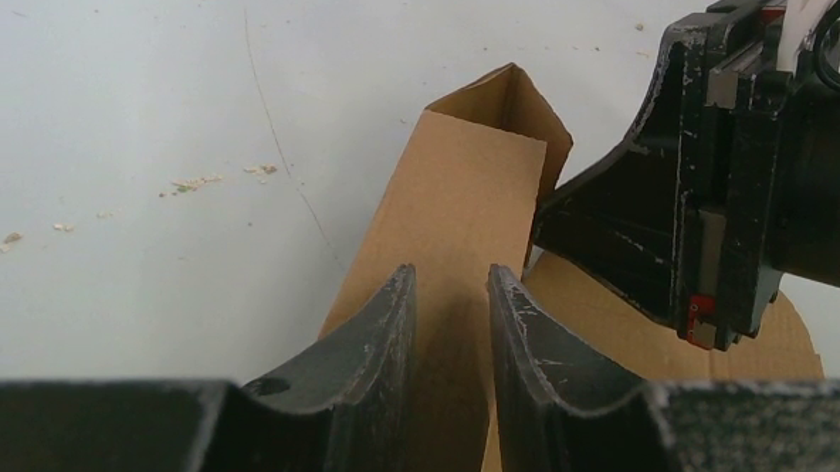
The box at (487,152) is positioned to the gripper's right.
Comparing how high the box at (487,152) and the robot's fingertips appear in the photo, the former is higher.
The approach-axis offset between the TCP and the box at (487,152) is 48mm.
